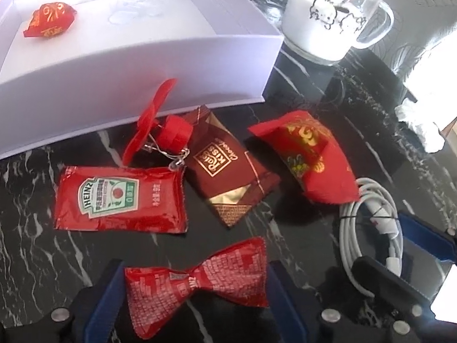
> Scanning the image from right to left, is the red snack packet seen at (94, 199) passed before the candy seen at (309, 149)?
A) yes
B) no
B
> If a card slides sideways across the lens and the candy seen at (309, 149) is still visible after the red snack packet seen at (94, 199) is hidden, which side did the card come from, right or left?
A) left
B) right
A
